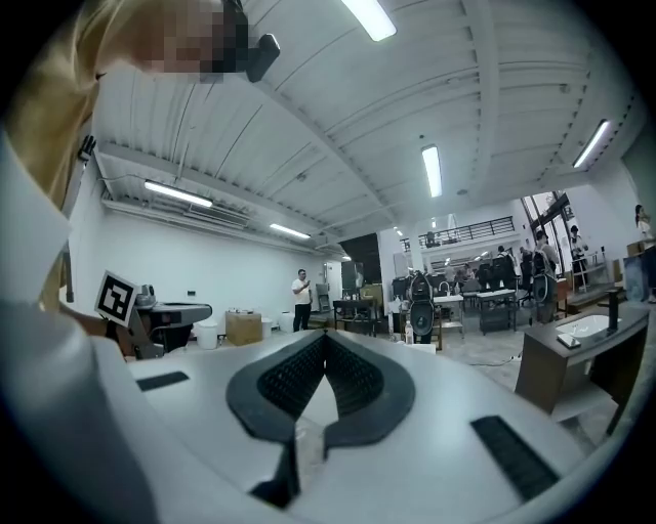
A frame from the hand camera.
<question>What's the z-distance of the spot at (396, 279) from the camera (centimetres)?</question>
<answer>approximately 359.8 centimetres</answer>
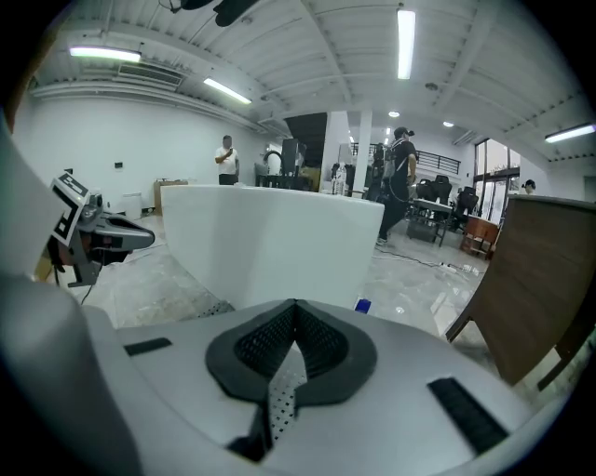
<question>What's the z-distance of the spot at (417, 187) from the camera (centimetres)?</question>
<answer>approximately 278.8 centimetres</answer>
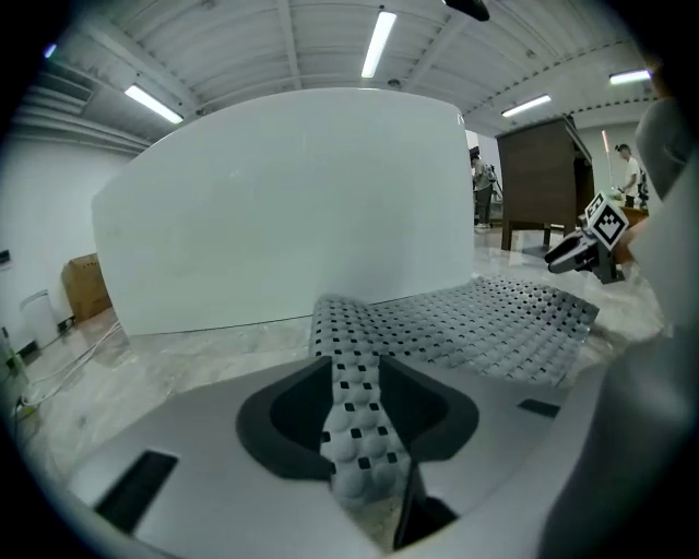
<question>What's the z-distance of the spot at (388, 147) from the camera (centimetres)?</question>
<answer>approximately 30.4 centimetres</answer>
